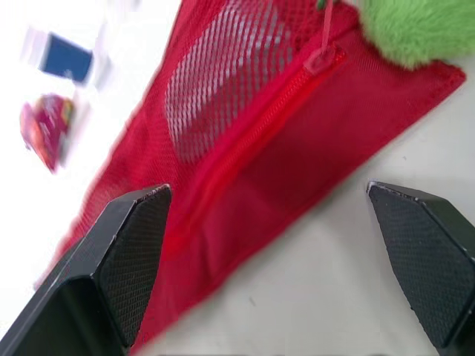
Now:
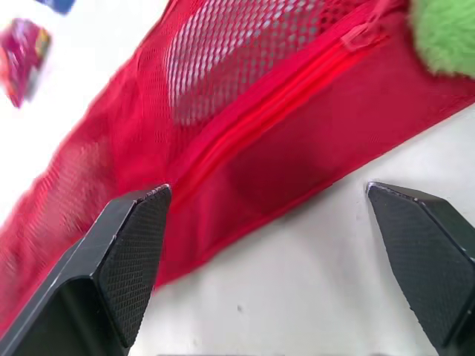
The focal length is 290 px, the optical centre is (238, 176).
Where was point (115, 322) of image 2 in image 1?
on the gripper
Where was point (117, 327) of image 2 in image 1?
on the gripper
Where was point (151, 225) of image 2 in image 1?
on the gripper
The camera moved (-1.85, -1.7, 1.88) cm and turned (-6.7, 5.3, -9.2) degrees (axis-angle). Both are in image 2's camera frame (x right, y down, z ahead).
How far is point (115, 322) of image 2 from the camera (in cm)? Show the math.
Match in image 1: it moves with the camera, so can't triangulate
Depth ≈ 6.2 cm
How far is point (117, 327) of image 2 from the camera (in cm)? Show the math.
Match in image 1: it moves with the camera, so can't triangulate
Depth ≈ 6.2 cm
